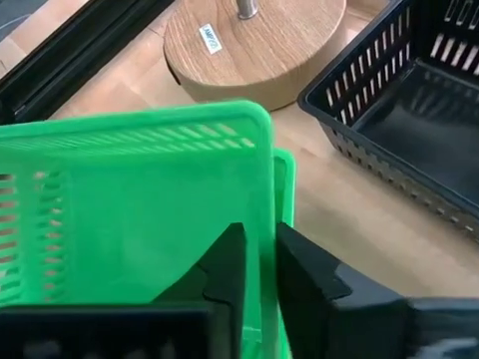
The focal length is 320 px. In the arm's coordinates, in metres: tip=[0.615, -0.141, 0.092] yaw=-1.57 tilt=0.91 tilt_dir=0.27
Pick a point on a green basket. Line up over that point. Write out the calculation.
Green basket: at (112, 199)
Spot straight below the gripper: (298, 284)
Gap right in the image ≈ -0.068 m
Gap up in the image ≈ 0.026 m
Image right, in the arm's axes = (cos(yaw), sin(yaw)) = (cos(-1.57), sin(-1.57)) = (0.001, -1.000)
Image up, in the arm's axes = (-sin(yaw), cos(yaw)) = (1.000, 0.001)
Move = gap right * image right + gap up * image up = -0.068 * (0.001, -1.000) + 0.026 * (1.000, 0.001) = (0.026, 0.068) m
New position = tip + move = (0.615, -0.141) + (0.026, 0.068) = (0.641, -0.073) m
Length of the move = sqrt(0.026^2 + 0.068^2) = 0.073 m
Lined up before the move (within 0.02 m)? 0.073 >= 0.02, so no
